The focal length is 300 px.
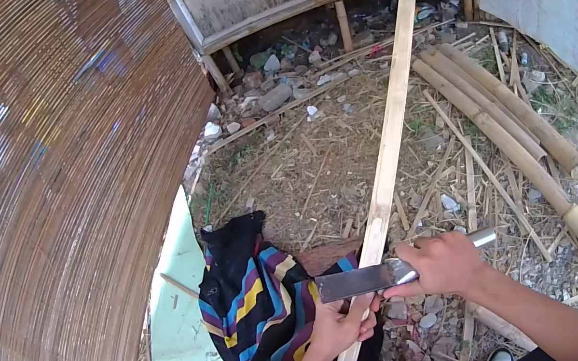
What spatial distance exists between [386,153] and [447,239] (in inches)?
5.46

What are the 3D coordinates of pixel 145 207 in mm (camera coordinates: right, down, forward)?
(-720, 143, 1353)

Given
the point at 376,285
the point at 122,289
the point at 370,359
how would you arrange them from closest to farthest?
the point at 376,285
the point at 370,359
the point at 122,289

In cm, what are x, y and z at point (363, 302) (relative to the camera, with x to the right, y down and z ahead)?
(9.1, 16.0, 35.1)

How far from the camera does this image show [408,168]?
1.14 metres

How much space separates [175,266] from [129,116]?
0.76 metres

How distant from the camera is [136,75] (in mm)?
1331

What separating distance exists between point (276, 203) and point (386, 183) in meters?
0.99

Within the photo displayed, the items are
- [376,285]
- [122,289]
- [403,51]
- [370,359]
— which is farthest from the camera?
[122,289]

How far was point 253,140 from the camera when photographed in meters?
1.67

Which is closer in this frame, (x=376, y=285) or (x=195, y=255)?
(x=376, y=285)

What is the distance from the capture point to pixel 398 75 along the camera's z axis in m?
0.38

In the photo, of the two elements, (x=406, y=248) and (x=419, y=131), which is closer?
(x=406, y=248)

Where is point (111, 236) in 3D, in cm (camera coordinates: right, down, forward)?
(-80.6, 26.0, 114.7)

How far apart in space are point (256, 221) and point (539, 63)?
1765mm

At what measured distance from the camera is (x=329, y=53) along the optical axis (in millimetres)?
2122

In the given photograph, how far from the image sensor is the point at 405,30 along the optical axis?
383 mm

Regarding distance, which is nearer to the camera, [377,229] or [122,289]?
[377,229]

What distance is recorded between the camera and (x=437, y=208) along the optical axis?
983 mm

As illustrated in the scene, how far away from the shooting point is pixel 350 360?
0.35 m

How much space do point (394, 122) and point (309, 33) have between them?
8.452ft

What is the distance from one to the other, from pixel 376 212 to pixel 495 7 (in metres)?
1.18

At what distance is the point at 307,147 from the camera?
1.47 meters
